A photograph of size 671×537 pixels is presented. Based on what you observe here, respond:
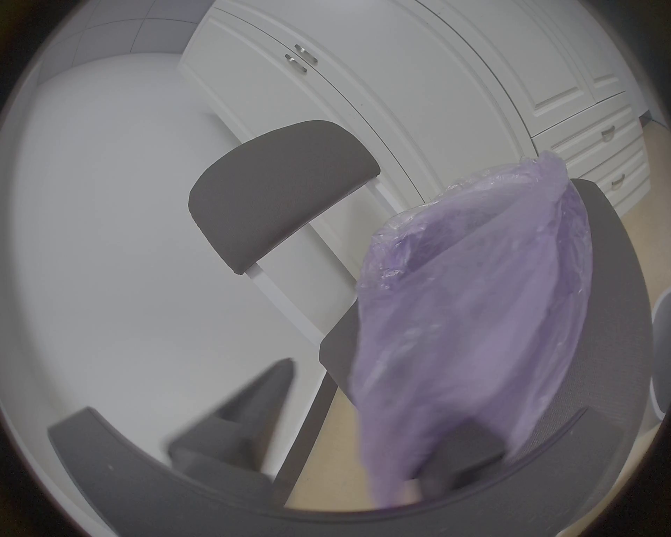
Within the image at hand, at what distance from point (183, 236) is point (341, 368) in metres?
0.674

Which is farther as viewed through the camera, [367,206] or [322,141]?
[367,206]

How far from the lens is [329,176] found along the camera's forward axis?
1.069 ft

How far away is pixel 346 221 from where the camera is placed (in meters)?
0.649

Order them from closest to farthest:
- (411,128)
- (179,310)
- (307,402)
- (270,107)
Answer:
(411,128)
(179,310)
(270,107)
(307,402)

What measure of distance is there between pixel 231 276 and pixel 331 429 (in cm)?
69.5

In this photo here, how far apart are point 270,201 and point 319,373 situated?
703 mm

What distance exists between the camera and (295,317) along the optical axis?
0.297m

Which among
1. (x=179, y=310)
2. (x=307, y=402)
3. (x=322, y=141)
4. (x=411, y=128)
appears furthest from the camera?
(x=307, y=402)

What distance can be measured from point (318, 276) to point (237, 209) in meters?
0.704

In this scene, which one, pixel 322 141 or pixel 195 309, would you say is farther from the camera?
pixel 195 309

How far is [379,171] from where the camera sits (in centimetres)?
39.0

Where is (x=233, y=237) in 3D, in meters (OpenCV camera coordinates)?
(-0.154, -0.048, 0.249)

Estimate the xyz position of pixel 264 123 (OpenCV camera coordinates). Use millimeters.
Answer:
(-258, -533, 522)

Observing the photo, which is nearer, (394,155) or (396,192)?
(394,155)

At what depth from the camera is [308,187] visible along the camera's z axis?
30.7 cm

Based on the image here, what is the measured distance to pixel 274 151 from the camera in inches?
11.60

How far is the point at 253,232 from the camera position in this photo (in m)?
0.262

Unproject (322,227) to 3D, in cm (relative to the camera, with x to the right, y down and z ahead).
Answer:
(-5.1, -16.4, 70.1)

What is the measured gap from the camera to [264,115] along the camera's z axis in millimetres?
503

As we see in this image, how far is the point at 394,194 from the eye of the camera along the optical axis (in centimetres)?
53.5

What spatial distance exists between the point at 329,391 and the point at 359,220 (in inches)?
27.90

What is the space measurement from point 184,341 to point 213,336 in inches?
3.67
